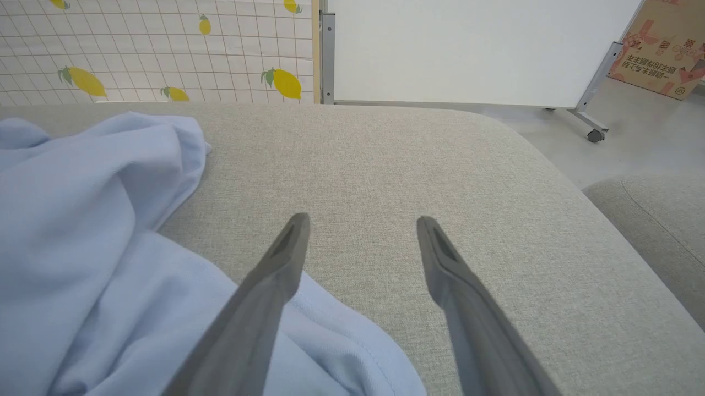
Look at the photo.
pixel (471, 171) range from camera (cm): 30.4
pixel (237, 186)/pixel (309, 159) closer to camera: pixel (237, 186)
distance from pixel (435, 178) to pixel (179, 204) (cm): 23.8
